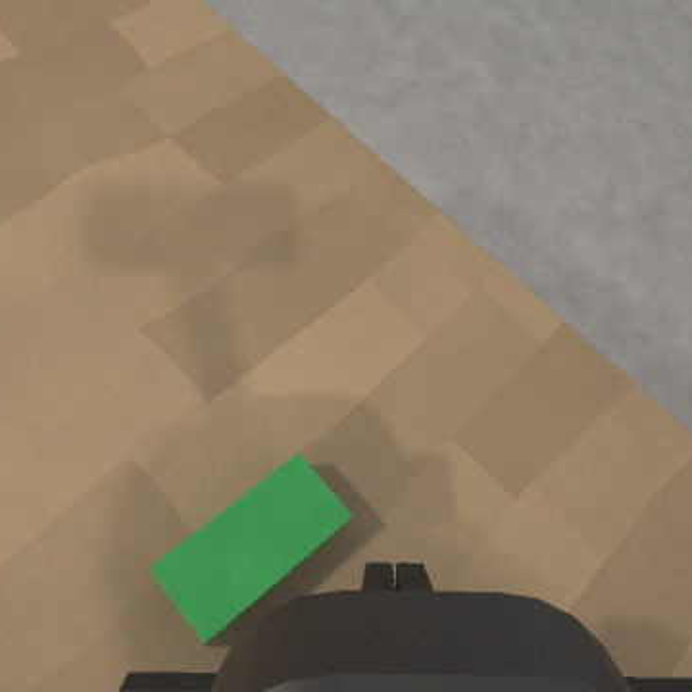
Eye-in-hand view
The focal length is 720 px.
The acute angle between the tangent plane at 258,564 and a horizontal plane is 0°.
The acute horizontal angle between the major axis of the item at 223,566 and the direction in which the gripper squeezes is 42°.
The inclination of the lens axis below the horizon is 60°.
